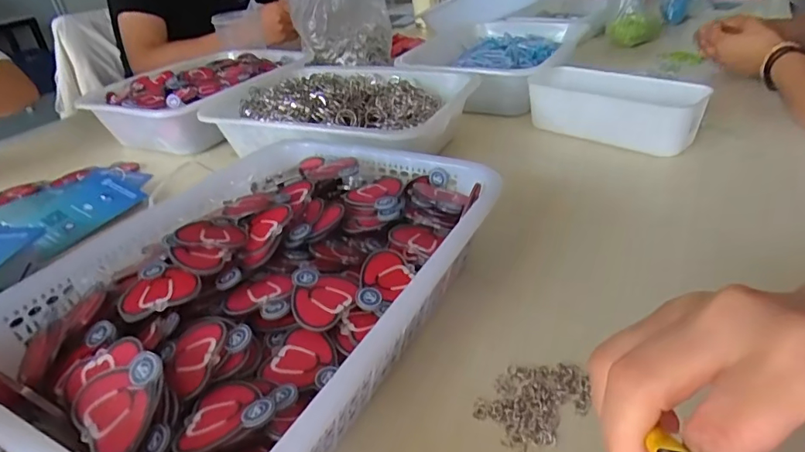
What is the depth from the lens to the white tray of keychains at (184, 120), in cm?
83.9
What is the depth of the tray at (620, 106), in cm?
66.7
